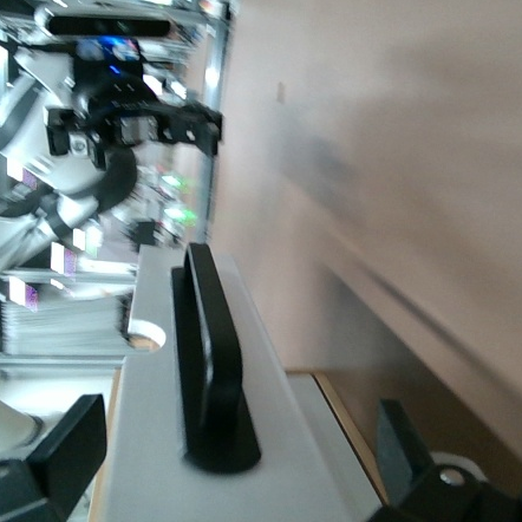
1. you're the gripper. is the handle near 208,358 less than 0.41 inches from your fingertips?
No
